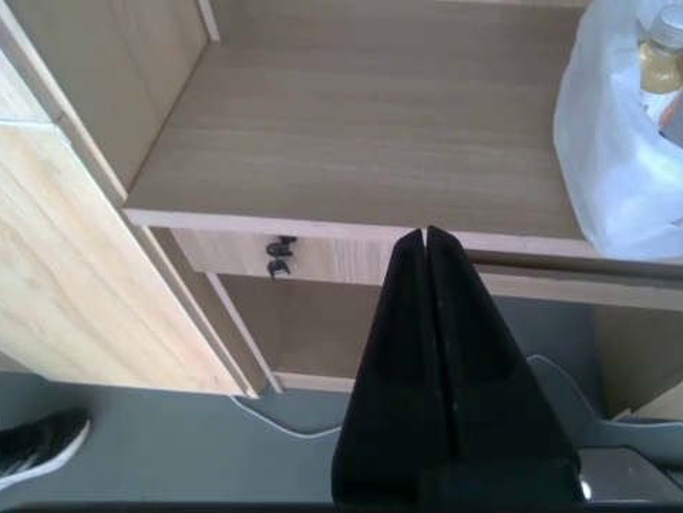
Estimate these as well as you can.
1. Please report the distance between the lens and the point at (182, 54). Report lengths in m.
About 0.662 metres.
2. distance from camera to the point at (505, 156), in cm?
Roughly 55.5 centimetres.
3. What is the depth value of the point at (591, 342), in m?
Close to 1.174 metres.
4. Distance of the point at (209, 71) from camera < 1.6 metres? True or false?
true
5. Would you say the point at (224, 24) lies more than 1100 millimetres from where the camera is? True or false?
false
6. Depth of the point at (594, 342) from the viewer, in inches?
Roughly 46.2 inches from the viewpoint.
